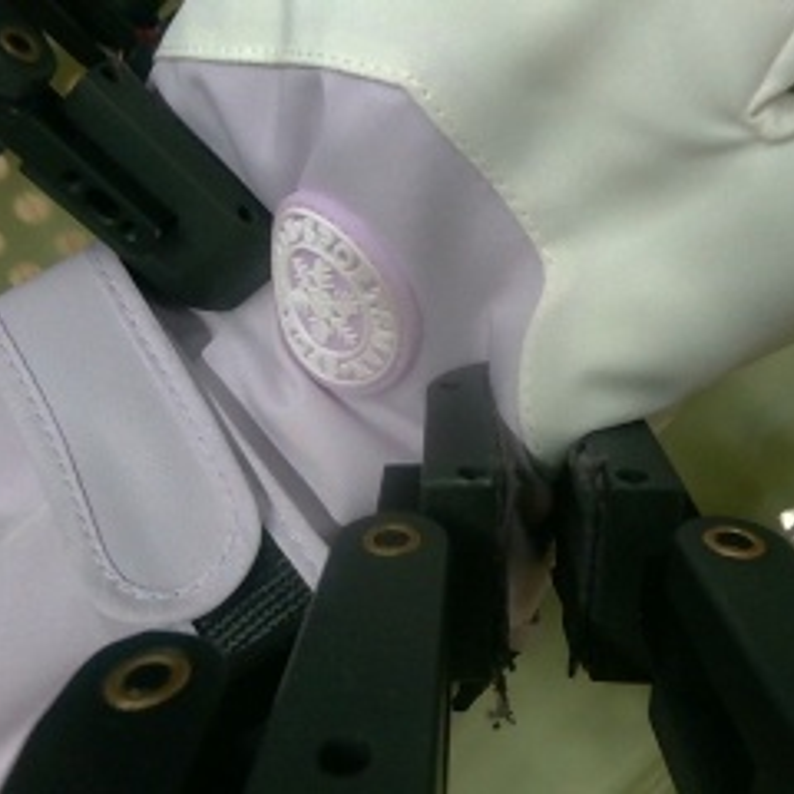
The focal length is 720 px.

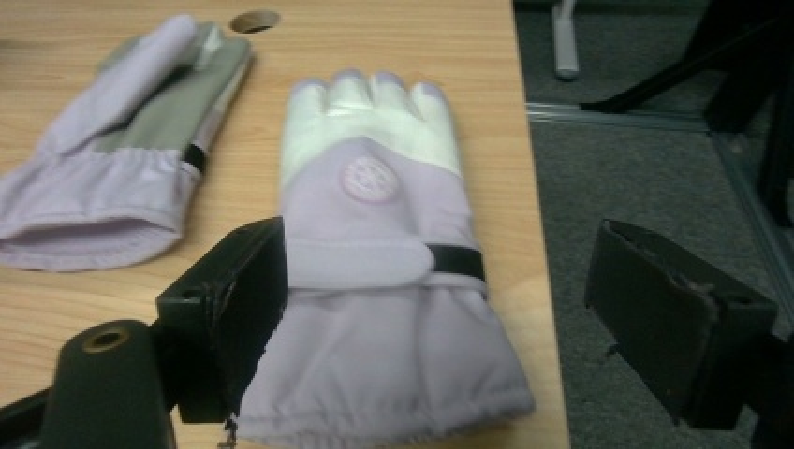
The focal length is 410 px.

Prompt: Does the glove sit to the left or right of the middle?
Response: left

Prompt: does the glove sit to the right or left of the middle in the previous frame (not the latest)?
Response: right

